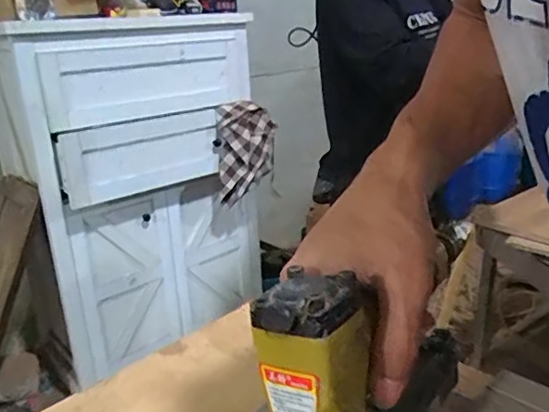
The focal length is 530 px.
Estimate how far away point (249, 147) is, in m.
1.73
